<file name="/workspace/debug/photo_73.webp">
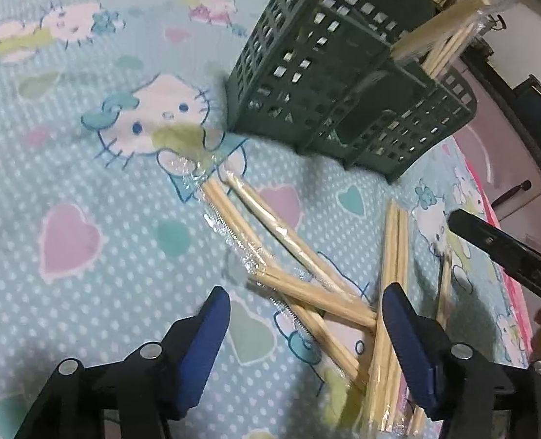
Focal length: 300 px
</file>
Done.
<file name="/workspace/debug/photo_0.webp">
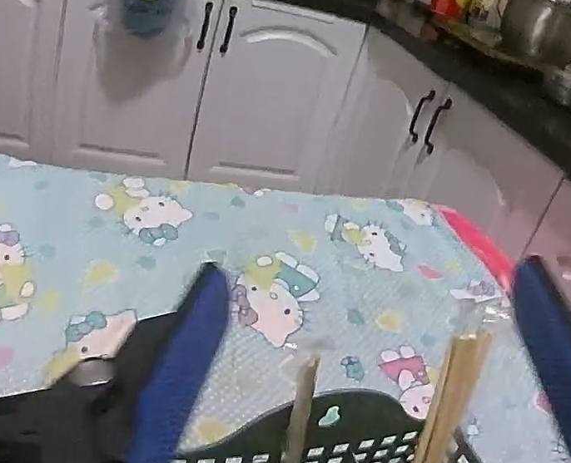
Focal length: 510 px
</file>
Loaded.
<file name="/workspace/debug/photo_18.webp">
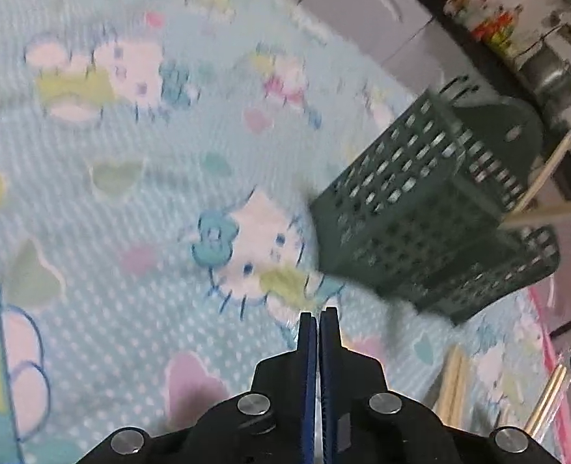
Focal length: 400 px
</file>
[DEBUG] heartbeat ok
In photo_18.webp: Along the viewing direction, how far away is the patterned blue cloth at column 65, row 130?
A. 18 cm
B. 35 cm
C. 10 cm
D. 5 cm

A

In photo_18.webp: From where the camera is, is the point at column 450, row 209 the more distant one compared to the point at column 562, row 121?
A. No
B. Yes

A

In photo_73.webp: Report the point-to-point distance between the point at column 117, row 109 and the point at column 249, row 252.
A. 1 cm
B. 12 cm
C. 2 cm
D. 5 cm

B

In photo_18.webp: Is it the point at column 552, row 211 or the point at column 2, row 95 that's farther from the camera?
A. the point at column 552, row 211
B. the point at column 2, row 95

A

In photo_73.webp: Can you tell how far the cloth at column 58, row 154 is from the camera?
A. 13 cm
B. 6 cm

A

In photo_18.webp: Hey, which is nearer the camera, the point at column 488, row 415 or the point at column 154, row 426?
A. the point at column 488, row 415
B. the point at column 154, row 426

B

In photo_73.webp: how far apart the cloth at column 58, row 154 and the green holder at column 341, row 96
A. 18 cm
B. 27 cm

A

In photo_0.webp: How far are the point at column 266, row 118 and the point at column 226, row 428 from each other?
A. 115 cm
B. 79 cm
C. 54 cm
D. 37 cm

A

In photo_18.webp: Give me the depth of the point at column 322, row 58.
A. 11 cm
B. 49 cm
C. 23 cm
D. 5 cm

B

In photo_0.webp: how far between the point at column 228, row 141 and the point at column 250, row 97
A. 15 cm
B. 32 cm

A

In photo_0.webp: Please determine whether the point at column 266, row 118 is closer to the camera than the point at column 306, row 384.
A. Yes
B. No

B

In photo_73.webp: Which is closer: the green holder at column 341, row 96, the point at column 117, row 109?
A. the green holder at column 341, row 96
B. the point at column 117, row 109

B

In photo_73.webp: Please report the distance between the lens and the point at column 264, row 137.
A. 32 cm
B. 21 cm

B

